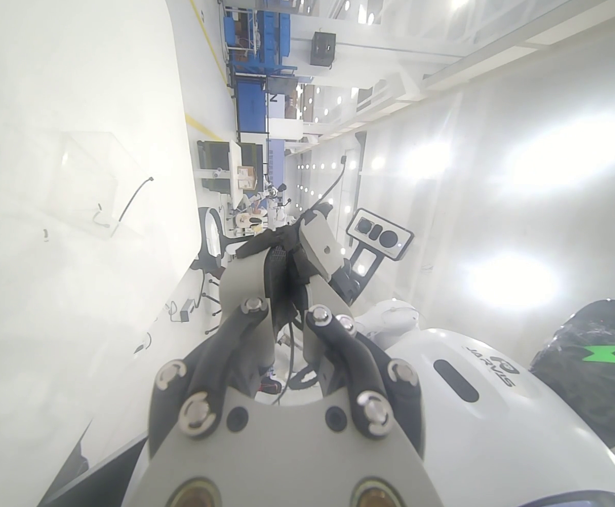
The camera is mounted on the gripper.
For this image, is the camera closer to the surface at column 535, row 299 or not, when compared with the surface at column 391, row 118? Yes.
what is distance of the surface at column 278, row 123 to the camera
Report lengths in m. 5.56m.
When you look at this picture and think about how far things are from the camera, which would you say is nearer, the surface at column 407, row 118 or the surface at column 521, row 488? The surface at column 521, row 488.
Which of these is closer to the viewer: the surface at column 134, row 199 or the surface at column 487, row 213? The surface at column 134, row 199.
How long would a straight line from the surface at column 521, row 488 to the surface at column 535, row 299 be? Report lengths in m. 3.83m.
